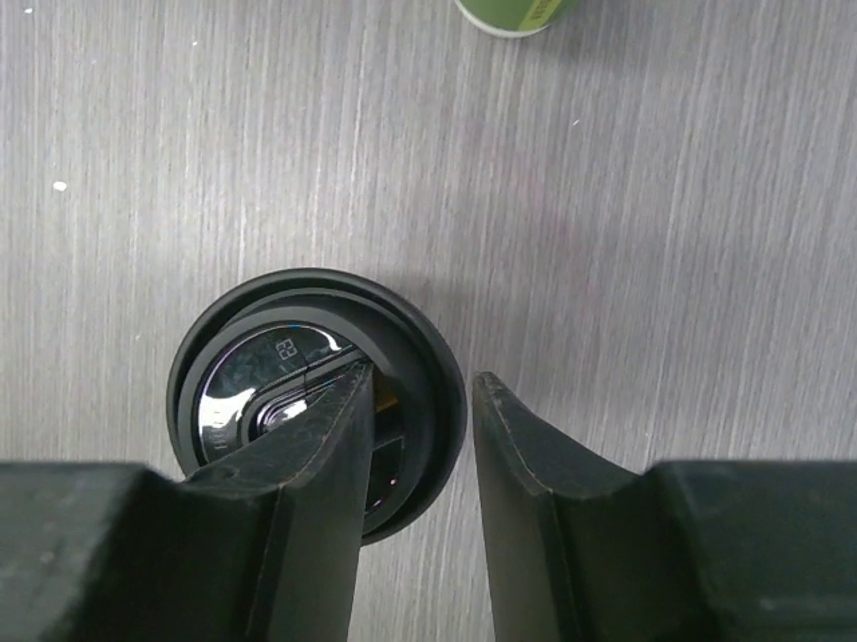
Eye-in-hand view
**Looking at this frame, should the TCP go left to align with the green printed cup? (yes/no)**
No

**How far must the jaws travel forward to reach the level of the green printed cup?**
6.1 inches

